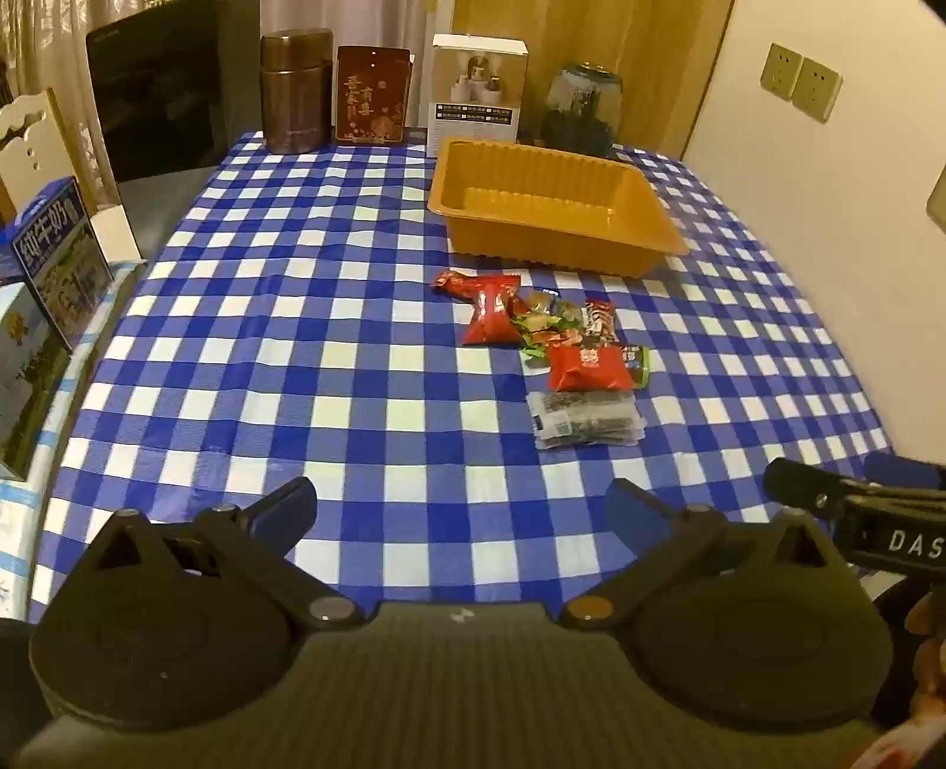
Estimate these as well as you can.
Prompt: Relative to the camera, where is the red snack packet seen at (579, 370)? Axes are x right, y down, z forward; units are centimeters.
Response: (9.2, -0.3, 33.2)

